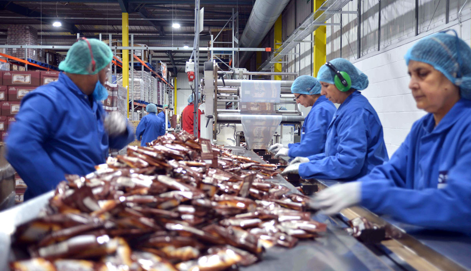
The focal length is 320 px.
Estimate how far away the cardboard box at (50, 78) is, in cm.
527.7
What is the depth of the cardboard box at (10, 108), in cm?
522.3
